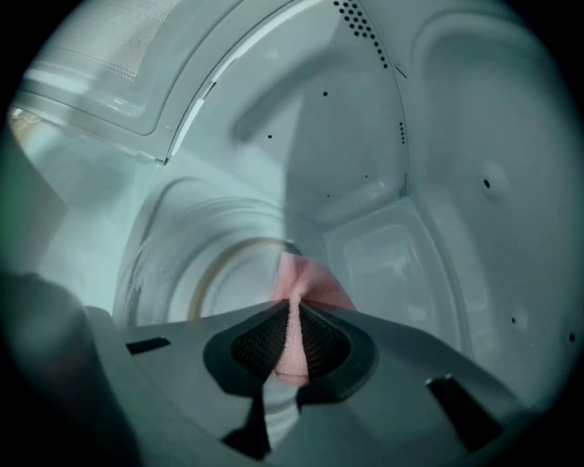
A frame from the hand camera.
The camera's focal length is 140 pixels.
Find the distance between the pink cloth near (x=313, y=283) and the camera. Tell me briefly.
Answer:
Around 116 mm.
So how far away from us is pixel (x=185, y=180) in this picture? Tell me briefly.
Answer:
Estimated at 94 mm.
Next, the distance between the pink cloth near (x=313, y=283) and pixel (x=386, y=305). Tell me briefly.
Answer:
roughly 160 mm
